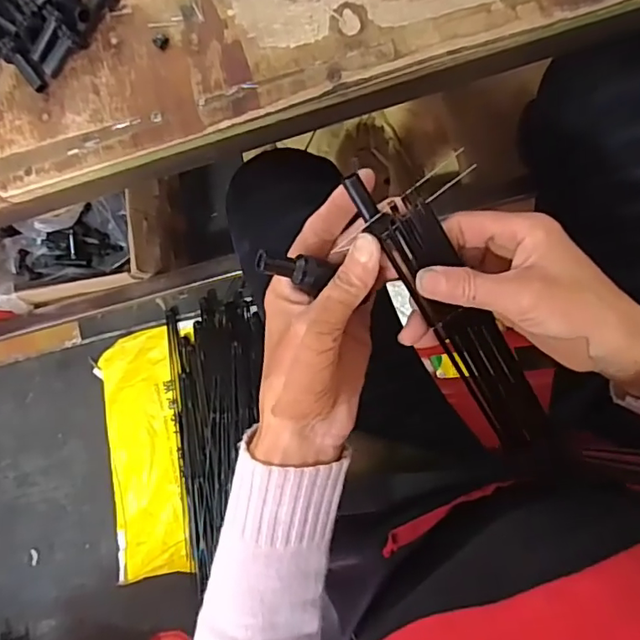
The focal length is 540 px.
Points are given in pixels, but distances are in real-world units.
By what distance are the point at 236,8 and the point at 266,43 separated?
0.110ft

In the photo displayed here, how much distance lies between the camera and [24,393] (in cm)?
124.0

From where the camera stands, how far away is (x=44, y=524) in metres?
1.223

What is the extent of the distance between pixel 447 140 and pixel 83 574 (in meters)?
1.147

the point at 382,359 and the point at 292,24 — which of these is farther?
the point at 382,359

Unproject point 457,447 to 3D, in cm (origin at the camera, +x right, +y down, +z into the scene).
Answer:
(12.9, 11.8, 49.4)

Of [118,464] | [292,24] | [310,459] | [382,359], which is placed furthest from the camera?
[118,464]

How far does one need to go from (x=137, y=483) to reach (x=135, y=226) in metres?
0.547

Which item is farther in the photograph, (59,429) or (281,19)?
(59,429)

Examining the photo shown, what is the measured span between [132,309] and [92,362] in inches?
5.50

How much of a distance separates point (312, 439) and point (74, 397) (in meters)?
1.052

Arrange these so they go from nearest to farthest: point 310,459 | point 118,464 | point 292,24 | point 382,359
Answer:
point 310,459 → point 292,24 → point 382,359 → point 118,464

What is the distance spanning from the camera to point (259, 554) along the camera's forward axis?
316 mm

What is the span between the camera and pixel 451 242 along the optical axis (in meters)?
0.308

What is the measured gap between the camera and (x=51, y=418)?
3.991 ft

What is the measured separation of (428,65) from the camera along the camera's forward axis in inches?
13.64

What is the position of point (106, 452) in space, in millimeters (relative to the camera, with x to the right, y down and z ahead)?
(-452, 283, 1187)

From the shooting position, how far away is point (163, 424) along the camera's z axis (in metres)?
1.161

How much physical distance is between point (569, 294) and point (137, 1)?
351mm

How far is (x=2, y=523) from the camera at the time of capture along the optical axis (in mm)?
1245

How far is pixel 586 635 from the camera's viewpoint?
206 millimetres

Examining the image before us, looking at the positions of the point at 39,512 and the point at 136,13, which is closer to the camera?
the point at 136,13

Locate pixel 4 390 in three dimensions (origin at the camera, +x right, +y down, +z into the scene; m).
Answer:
(-0.695, 0.155, 1.244)
